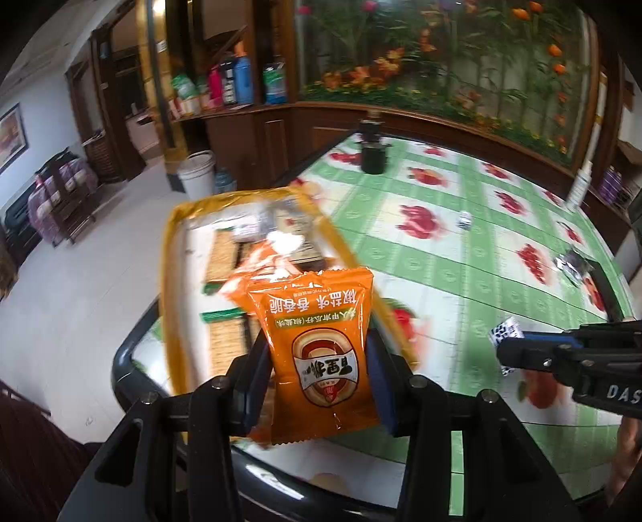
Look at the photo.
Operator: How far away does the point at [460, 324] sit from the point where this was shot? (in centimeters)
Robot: 23.3 cm.
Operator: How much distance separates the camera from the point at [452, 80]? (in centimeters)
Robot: 88.7 cm.
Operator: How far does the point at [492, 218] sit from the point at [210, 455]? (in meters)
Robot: 0.496 m.
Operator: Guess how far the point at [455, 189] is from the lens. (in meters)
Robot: 0.435 m.
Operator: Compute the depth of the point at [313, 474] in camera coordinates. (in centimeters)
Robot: 14.1 cm.
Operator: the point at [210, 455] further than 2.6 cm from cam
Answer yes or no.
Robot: Yes.
